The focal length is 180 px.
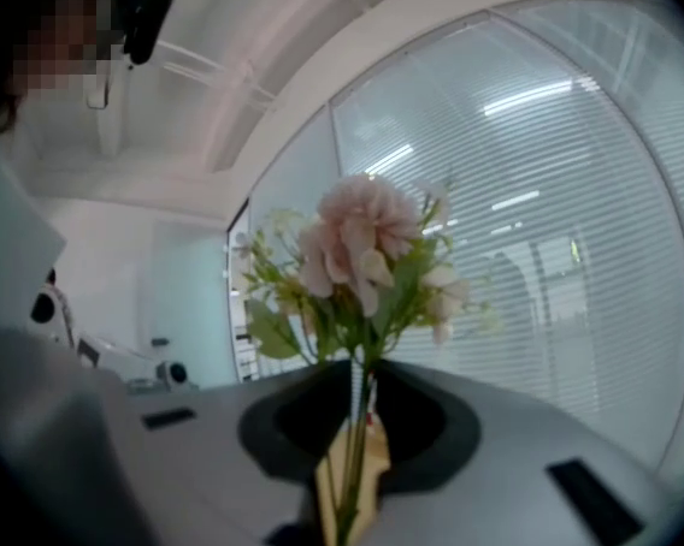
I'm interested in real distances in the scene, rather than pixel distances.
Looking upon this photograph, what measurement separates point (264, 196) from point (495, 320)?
1588 millimetres

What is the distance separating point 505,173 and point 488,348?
47.9 cm

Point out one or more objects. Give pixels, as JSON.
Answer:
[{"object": "big pink bloom", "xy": [361, 233]}]

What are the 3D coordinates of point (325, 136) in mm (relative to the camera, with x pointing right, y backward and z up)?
(-104, -866, 755)

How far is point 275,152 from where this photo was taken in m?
1.26

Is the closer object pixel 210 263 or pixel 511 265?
pixel 511 265

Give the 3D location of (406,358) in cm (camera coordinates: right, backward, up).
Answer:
(20.2, -52.4, -27.7)

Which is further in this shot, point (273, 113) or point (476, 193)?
point (273, 113)

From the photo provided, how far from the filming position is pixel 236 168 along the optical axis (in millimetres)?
2166

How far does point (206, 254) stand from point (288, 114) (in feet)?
5.74

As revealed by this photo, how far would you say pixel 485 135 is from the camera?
1.191 feet

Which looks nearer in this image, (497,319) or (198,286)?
(497,319)

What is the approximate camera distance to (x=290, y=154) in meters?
1.12

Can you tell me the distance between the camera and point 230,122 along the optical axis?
162.2 cm

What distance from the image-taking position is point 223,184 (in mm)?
2336

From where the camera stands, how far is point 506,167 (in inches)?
13.23

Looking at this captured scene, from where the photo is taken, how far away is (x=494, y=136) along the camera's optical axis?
34.6cm

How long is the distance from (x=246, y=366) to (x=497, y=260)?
300.0 centimetres
